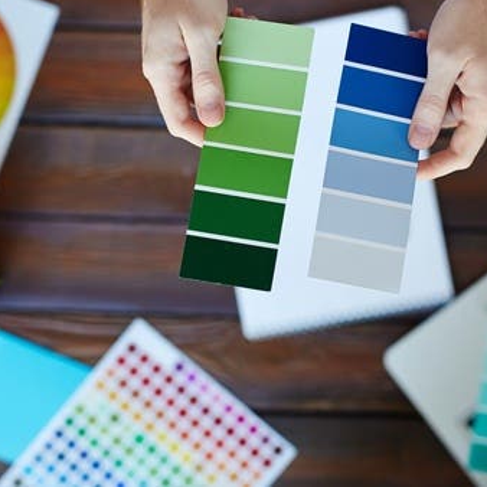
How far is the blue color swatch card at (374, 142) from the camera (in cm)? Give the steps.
Edge pixels: (392, 32), (353, 287)
True span ≈ 25.7 cm
Span in the image = sqrt((392 - 353)^2 + (287 - 32)^2) = 258 px
Focal length ≈ 920 px
Depth = focal length * true span / span in the image = 920 * 25.7 / 258 = 91.6 cm
